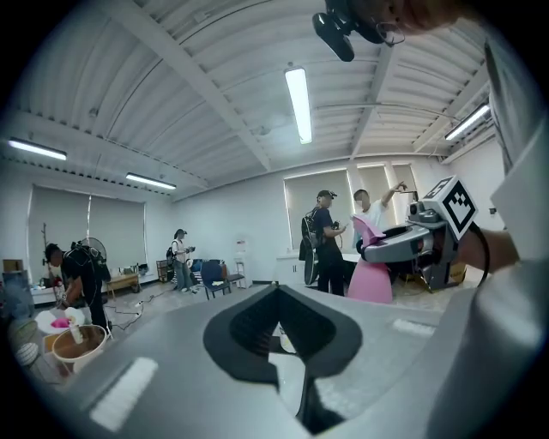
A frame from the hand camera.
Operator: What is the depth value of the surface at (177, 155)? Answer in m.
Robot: 1.98
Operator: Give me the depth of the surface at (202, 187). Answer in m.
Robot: 3.17
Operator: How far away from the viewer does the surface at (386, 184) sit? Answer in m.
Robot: 2.45
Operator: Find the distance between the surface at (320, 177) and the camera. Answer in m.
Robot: 2.87
